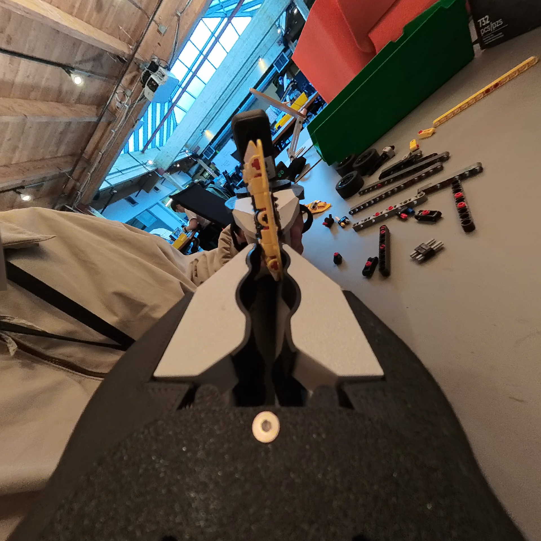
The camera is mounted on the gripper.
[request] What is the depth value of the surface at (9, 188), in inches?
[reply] approx. 145.2 inches
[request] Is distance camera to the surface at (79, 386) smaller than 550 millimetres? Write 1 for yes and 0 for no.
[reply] 1
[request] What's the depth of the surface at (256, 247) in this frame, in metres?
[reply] approx. 0.126 metres
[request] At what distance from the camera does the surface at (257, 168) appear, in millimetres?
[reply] approx. 121 millimetres
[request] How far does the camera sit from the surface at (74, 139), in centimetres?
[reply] approx. 426.7 centimetres
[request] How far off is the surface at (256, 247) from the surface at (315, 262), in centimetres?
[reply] approx. 21.7 centimetres
